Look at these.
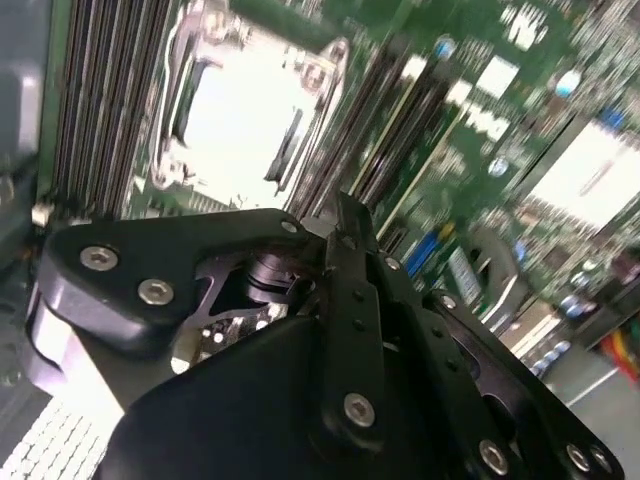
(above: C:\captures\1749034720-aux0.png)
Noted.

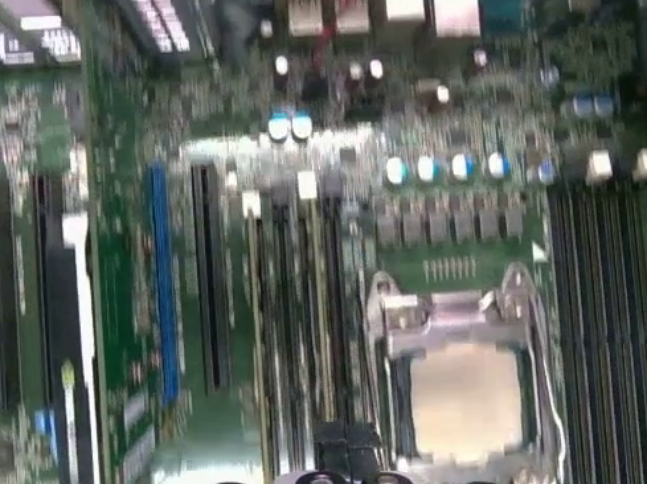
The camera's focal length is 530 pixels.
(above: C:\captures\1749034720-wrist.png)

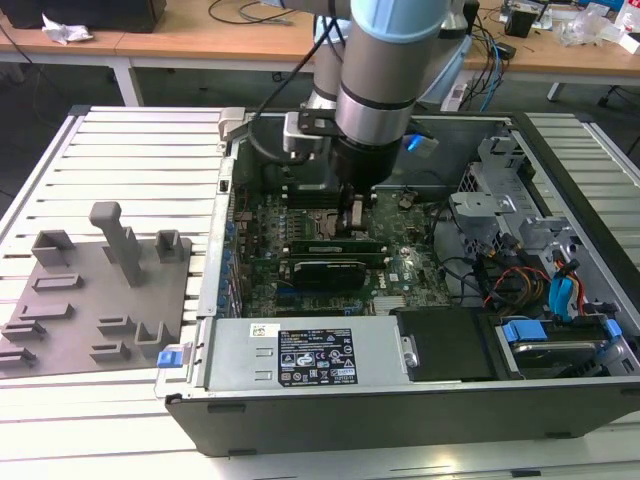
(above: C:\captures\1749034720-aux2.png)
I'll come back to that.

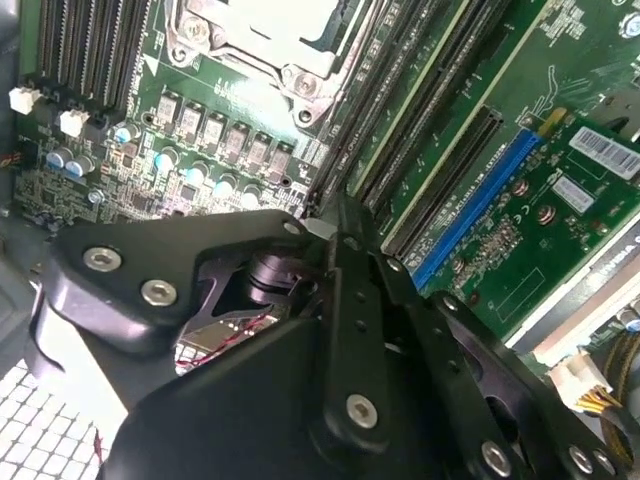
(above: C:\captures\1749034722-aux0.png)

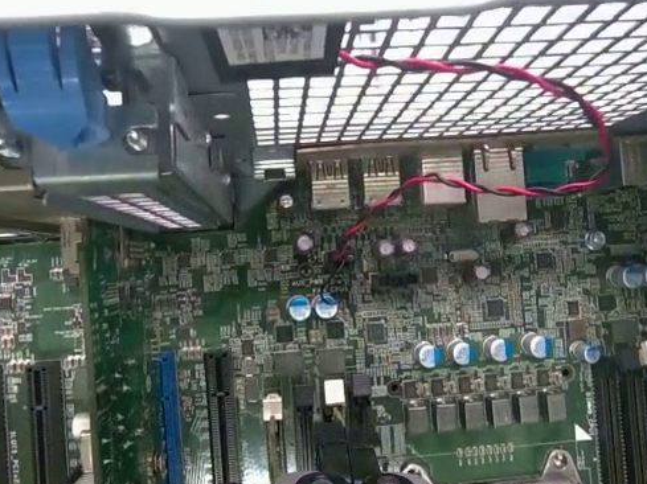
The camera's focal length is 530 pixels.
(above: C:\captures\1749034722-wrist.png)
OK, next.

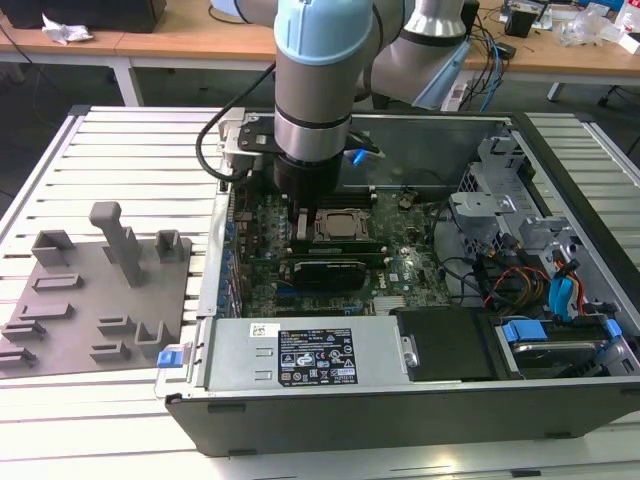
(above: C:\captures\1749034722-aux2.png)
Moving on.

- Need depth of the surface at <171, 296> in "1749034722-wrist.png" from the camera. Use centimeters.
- 18.9 cm.
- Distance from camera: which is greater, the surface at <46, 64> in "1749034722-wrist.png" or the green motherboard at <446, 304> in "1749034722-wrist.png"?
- The green motherboard at <446, 304> in "1749034722-wrist.png".
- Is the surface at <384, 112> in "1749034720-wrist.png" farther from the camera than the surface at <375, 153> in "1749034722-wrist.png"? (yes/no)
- Yes.
